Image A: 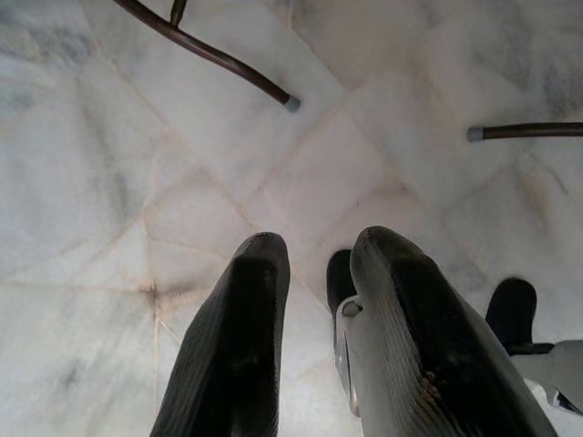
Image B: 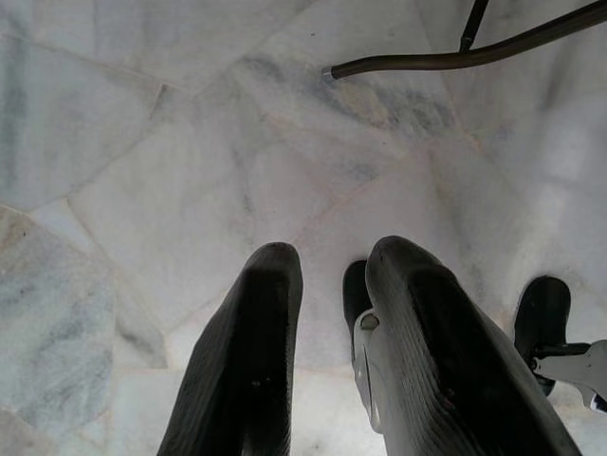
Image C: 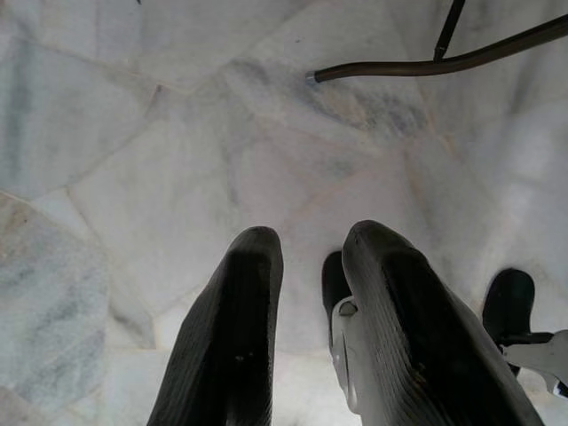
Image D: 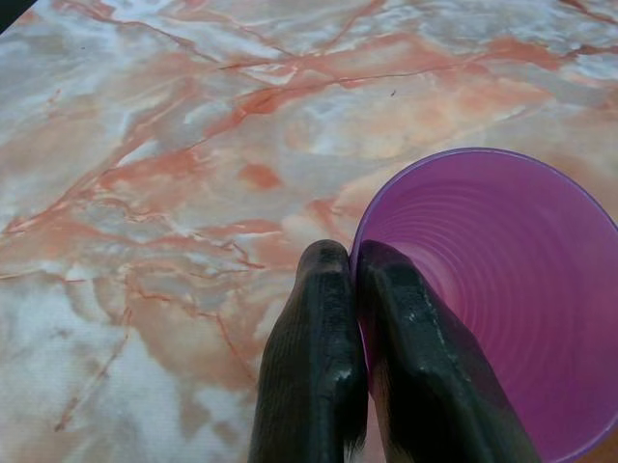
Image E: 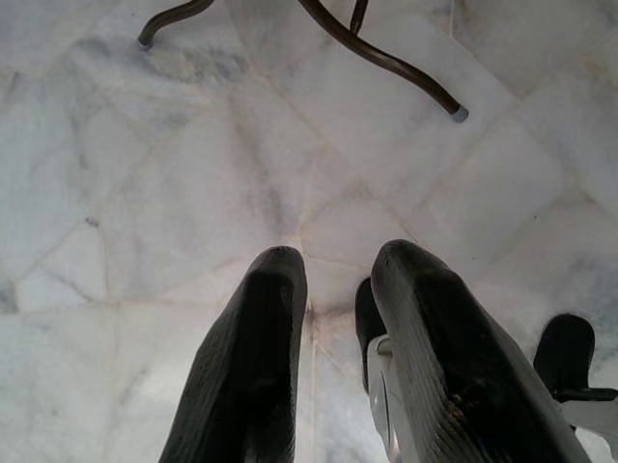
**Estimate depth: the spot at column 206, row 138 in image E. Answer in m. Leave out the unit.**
0.772

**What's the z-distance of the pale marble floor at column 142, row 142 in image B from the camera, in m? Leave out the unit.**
0.720

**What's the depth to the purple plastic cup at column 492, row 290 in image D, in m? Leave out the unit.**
0.147

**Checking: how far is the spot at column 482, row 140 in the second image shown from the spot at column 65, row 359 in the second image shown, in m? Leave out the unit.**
0.844

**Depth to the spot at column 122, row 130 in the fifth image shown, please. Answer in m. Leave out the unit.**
0.805

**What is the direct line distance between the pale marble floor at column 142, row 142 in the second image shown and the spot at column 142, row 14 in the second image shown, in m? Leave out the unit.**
0.251

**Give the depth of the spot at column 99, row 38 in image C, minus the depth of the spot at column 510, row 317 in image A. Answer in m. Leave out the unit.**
0.123

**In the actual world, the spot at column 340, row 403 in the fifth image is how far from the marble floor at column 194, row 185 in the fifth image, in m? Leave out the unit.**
0.481

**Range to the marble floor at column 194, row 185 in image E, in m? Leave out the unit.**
0.761

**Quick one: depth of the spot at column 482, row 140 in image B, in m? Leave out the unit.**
0.667

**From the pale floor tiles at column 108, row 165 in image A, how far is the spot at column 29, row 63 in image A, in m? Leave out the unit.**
0.270

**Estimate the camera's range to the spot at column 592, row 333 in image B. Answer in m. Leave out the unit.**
0.628

